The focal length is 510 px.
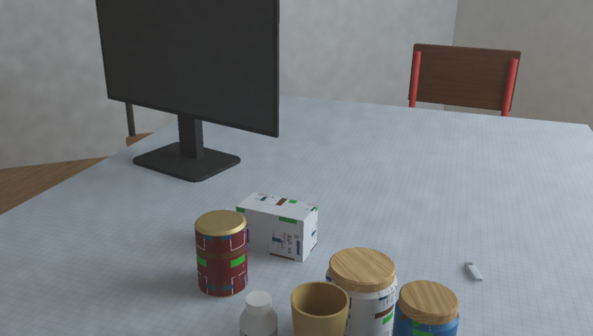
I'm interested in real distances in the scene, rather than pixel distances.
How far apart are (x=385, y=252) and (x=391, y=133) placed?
0.65m

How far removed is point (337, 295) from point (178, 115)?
0.74 m

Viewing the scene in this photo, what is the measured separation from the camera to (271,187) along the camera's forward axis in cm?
110.0

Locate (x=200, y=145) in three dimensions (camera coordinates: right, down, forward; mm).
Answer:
(-230, -54, 1211)

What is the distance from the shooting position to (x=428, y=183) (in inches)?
44.69

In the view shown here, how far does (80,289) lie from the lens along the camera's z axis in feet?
2.47

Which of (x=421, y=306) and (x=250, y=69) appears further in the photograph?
(x=250, y=69)

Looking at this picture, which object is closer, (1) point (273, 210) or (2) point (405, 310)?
(2) point (405, 310)

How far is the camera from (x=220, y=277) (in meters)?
0.72

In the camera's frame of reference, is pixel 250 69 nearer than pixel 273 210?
No

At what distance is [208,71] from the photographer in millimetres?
1090

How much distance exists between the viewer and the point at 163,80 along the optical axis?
1175 mm

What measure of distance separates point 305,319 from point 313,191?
0.55m

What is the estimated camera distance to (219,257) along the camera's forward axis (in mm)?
708

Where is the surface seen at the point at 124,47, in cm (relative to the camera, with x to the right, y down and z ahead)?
(-41.1, -28.7, 121.3)

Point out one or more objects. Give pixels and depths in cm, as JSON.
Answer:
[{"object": "jar", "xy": [426, 310], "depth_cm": 53.5}, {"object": "bottle", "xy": [258, 316], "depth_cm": 58.1}, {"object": "USB stick", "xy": [473, 271], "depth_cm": 79.8}]

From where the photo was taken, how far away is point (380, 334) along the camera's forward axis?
24.56 inches

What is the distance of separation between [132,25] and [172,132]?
345 millimetres
